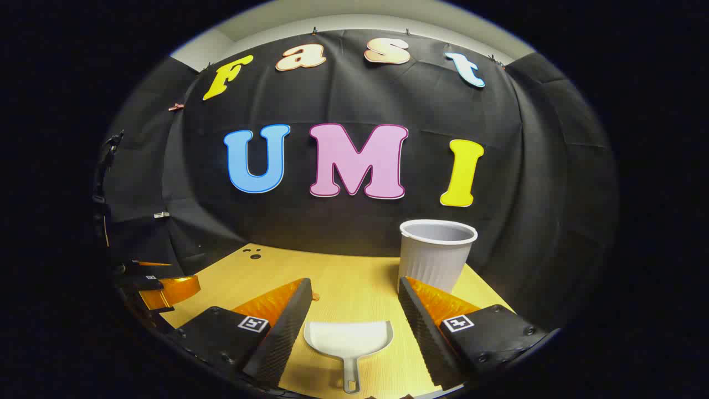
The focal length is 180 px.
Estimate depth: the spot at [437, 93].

Roughly 56.9 cm from the viewpoint.

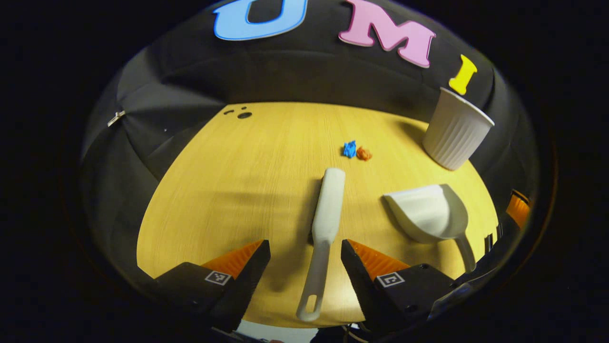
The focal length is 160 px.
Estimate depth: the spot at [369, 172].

Roughly 31.9 cm from the viewpoint.

